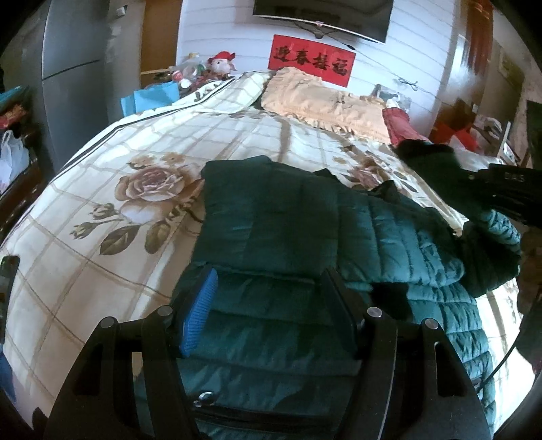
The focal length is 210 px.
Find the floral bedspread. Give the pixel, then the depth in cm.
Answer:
[112, 217], 25.4 cm

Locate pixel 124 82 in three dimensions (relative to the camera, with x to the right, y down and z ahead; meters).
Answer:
(-1.141, -1.111, 1.078)

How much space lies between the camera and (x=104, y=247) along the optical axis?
0.704ft

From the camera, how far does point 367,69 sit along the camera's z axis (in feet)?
2.854

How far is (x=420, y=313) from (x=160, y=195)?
40.1 centimetres

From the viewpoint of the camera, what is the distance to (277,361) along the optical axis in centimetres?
13.8

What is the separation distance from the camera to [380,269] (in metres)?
0.196

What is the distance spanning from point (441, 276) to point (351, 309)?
25.7 cm

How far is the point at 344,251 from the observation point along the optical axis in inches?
8.15

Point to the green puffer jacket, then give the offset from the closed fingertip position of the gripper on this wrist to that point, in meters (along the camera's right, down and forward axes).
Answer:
(278, 237), offset (0.010, -0.019, 0.080)

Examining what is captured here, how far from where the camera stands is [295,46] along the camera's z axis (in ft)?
2.874

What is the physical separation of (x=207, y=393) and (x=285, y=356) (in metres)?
0.070

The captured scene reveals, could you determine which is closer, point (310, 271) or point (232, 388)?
point (232, 388)

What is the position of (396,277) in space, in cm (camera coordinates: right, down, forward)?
(14.2, 6.2, 19.4)

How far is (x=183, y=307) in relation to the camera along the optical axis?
7.7cm

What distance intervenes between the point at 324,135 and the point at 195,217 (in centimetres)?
51.4

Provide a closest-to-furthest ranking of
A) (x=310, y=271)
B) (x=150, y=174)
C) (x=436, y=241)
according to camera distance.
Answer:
(x=310, y=271)
(x=436, y=241)
(x=150, y=174)

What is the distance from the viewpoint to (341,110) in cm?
83.5

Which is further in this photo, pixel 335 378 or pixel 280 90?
pixel 280 90
